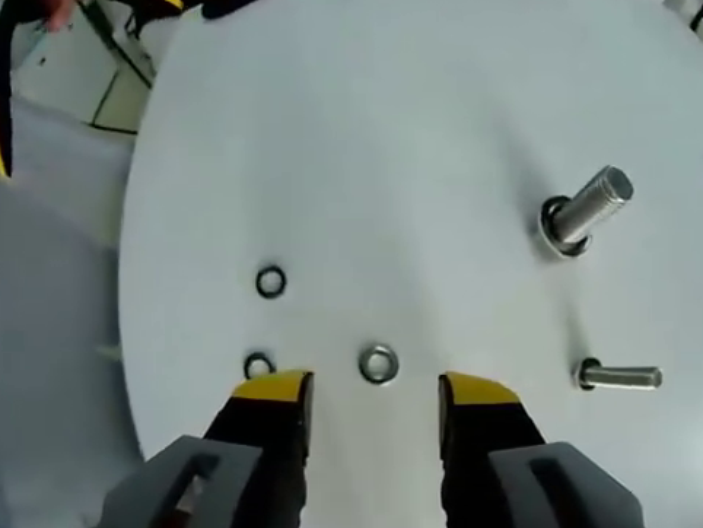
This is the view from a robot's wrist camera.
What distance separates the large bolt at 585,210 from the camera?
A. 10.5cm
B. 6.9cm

A

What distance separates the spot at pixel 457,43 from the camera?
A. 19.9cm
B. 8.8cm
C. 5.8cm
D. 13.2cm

A

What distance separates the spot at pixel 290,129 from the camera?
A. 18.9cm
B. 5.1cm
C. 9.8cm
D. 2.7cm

A

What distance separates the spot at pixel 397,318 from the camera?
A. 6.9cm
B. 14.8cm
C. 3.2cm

B

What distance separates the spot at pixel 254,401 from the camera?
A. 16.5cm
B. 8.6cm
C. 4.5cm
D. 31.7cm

B

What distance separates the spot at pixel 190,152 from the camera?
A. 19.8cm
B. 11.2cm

A

